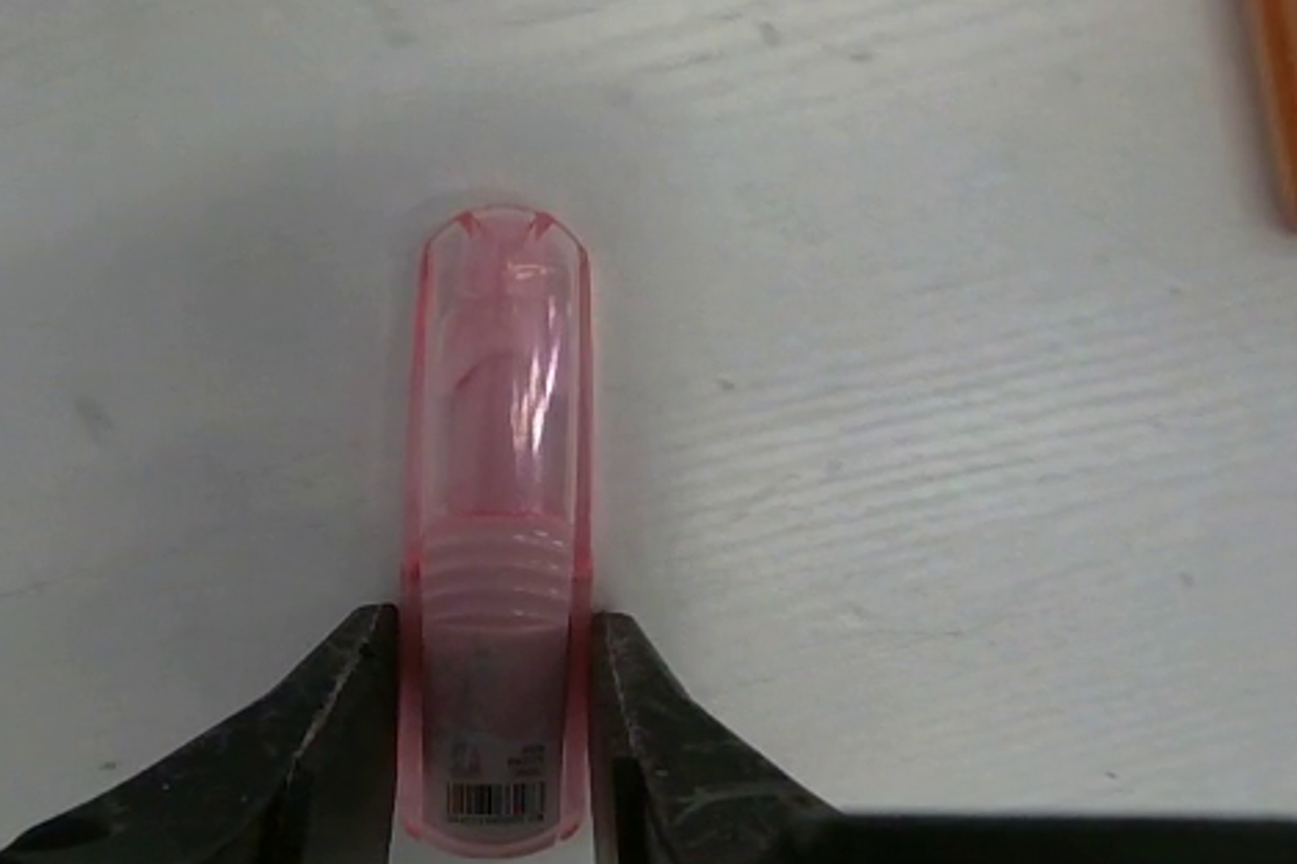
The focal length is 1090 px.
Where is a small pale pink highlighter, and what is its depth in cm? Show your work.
Position in the image: (498, 558)
Endpoints: (489, 855), (508, 209)
Size in pixels = √((508 - 489)² + (855 - 209)²) = 646 px
Real size ≈ 8.5 cm
Distance from the camera = focal length · real size / size in pixels = 1090 · 8.5 / 646 = 14.3 cm
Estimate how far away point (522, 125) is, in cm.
13.2
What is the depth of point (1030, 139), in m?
0.132
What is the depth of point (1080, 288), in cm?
13.7
